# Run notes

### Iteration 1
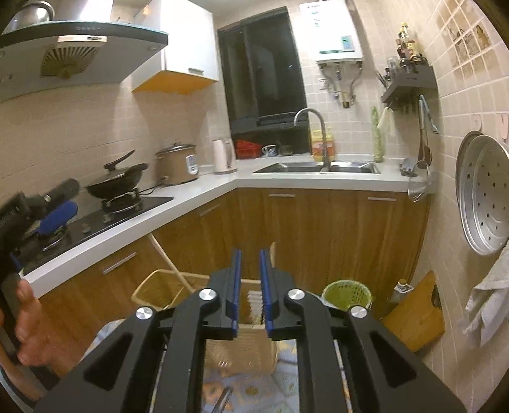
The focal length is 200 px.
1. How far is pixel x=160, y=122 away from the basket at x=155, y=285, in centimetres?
134.5 centimetres
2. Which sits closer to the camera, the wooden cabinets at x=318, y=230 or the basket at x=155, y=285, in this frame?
The basket

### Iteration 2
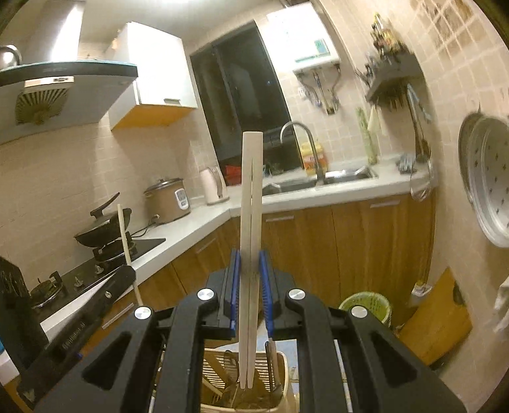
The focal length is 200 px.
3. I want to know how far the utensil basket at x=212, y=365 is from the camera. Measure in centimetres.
18.7 centimetres
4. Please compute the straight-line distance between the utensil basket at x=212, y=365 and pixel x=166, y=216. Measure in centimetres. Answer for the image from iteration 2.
105.1 centimetres
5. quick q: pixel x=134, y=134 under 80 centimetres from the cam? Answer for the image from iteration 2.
No
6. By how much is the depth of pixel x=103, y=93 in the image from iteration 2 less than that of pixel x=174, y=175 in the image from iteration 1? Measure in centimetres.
51.4 centimetres
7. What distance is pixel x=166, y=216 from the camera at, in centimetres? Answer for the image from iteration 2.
112.0 centimetres
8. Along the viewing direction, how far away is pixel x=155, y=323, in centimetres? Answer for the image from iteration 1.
6.0 centimetres
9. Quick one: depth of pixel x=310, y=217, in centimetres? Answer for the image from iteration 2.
90.6 centimetres
